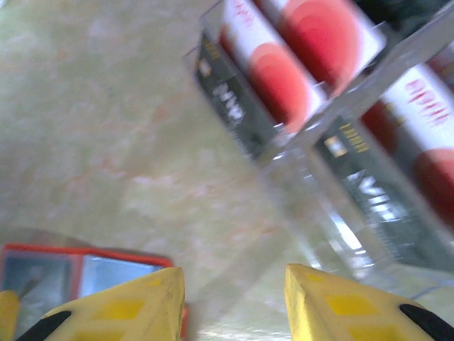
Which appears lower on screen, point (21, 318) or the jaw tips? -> point (21, 318)
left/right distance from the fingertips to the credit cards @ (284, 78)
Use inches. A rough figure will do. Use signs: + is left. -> -1
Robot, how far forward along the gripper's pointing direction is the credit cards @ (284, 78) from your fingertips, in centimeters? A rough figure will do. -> 9
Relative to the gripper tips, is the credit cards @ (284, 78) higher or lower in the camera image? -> higher
